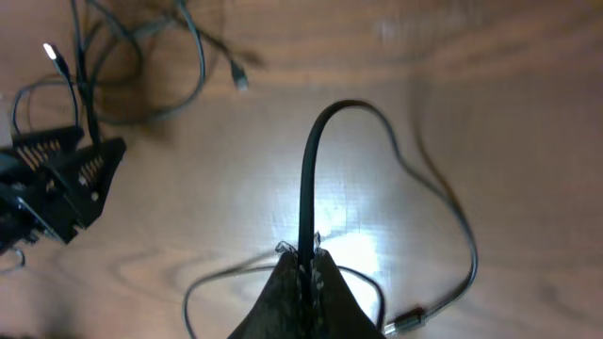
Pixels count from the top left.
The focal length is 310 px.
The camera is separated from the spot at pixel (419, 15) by 25 centimeters.
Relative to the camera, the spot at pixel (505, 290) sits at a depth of 28 centimeters.
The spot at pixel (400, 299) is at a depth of 31 centimeters.
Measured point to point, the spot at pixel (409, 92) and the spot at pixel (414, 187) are 9 centimeters apart.
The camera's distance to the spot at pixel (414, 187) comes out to 28 centimeters.
